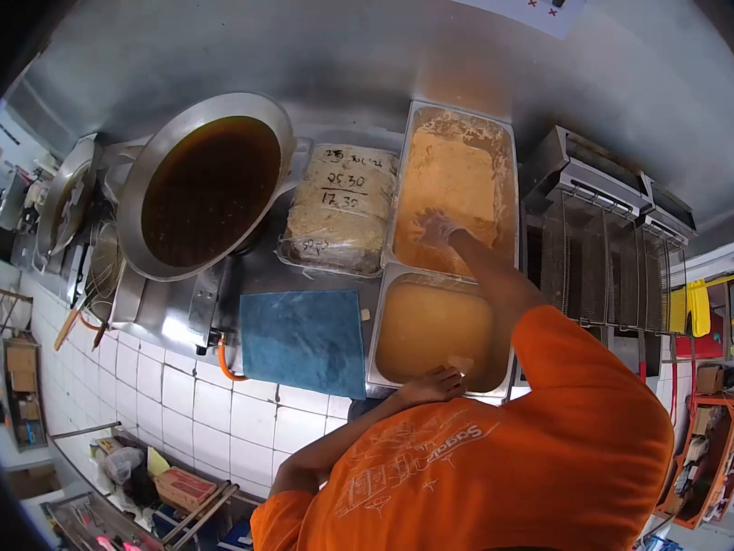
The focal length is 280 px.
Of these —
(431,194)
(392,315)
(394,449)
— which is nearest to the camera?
(394,449)

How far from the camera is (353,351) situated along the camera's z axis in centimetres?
70.7

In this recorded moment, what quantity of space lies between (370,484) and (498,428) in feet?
0.53

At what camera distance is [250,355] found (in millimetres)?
707

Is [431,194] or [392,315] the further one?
[431,194]

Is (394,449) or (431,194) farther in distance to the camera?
(431,194)

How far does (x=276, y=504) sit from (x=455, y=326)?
57.0 centimetres

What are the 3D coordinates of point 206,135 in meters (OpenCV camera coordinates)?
(-0.449, -0.381, 0.612)

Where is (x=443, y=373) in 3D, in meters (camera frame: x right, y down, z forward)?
(0.152, 0.198, 0.531)

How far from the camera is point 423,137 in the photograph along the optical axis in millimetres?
829

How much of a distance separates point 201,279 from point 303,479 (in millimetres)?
575

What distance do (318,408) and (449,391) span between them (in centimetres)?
117.3

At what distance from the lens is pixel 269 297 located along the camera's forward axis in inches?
28.94

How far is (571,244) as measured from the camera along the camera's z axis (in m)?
0.73

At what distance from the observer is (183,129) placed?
609 mm

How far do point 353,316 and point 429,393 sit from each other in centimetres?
29.7

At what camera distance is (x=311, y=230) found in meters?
0.72

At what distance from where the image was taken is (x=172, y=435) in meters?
1.40

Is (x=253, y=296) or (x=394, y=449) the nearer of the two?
(x=394, y=449)

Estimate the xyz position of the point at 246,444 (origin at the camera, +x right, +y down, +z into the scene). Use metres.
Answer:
(-0.778, 1.033, 1.402)

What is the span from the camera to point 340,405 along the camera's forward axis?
1451 millimetres

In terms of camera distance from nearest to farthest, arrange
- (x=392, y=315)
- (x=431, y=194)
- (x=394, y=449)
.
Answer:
1. (x=394, y=449)
2. (x=392, y=315)
3. (x=431, y=194)

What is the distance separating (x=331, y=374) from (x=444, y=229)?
461 mm
